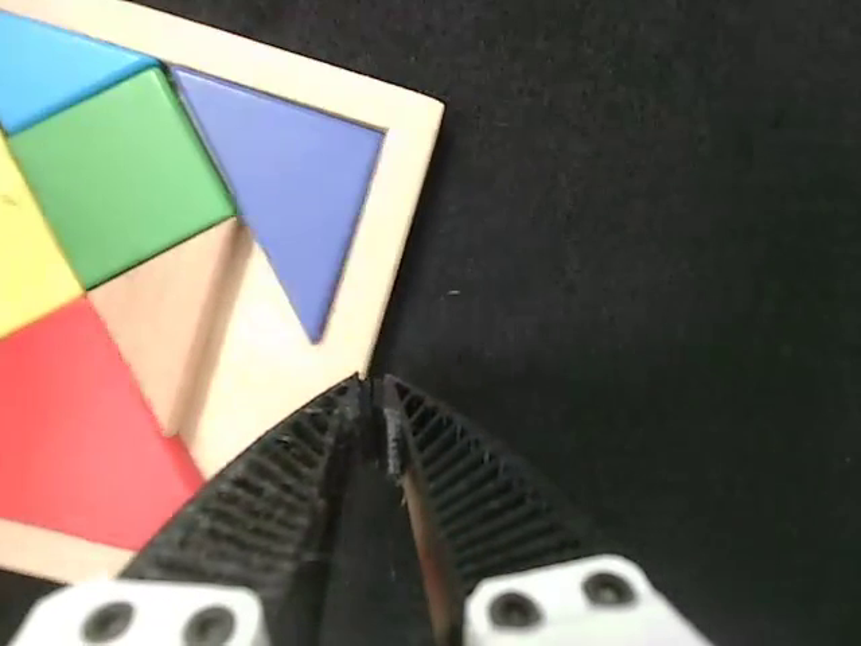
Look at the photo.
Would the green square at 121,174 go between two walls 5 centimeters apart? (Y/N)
Y.
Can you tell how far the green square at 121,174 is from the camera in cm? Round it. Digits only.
13
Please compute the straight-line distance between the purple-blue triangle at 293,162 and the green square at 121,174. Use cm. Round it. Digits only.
4
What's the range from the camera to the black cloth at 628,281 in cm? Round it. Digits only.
14
